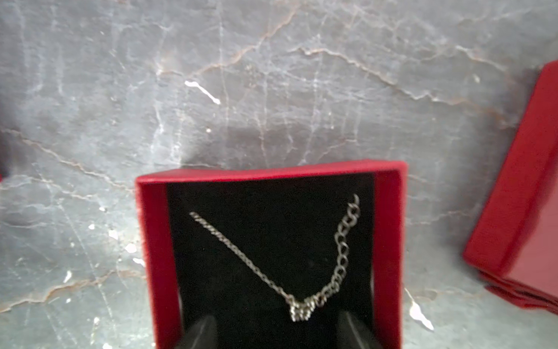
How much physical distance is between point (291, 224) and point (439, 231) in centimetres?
6.8

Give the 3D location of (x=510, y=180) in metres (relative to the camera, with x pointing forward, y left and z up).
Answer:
(0.105, -0.096, -0.003)

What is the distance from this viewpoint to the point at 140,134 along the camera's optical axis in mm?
105

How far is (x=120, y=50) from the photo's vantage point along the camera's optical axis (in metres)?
0.10

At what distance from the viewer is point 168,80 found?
104mm

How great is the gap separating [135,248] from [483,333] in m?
0.16

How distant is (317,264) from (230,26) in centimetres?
9.8

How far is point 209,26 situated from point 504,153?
136 mm

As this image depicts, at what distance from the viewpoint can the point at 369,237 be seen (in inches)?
4.16

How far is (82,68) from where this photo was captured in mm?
102

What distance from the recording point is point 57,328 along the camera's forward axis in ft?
0.36

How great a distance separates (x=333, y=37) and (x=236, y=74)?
0.04 metres

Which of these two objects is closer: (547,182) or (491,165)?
(547,182)

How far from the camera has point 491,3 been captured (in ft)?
0.35

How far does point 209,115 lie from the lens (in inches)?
4.14

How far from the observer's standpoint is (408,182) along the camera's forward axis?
0.364ft

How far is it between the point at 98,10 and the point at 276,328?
142 millimetres

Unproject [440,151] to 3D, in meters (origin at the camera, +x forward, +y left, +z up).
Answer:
(0.110, -0.070, 0.009)

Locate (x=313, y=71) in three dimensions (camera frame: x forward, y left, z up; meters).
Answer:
(0.106, -0.014, 0.040)
